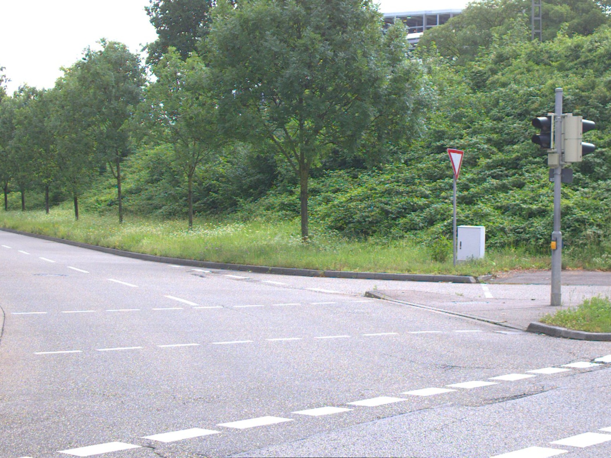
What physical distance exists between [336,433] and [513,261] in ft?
78.0

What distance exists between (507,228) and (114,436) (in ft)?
89.5

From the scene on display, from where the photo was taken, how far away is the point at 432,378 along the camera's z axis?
11938 millimetres

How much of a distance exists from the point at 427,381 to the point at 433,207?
26.9m

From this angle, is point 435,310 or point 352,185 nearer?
point 435,310

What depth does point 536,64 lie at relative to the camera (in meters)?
46.1

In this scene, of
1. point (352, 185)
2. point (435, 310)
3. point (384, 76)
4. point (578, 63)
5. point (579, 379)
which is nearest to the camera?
point (579, 379)

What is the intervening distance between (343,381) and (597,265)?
21649 mm

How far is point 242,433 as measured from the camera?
8.93 metres

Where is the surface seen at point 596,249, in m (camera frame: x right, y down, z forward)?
(7.42, 0.51, 33.34)

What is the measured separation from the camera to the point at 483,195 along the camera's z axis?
38053 mm

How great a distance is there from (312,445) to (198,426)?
1127mm

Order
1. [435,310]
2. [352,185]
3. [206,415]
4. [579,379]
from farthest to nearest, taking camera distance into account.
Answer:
1. [352,185]
2. [435,310]
3. [579,379]
4. [206,415]

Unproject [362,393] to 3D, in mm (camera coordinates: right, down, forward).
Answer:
(473, 1363, 10926)

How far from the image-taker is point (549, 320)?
17714 mm

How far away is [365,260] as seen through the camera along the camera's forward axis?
32708mm

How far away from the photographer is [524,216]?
35.6 metres

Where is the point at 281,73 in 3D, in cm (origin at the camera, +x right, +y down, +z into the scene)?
(-69, -445, 3770)

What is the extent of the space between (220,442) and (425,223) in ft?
97.5

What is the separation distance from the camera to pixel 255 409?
393 inches

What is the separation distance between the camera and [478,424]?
9.35 metres

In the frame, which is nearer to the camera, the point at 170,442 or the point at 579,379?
the point at 170,442

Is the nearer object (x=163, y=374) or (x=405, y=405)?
(x=405, y=405)
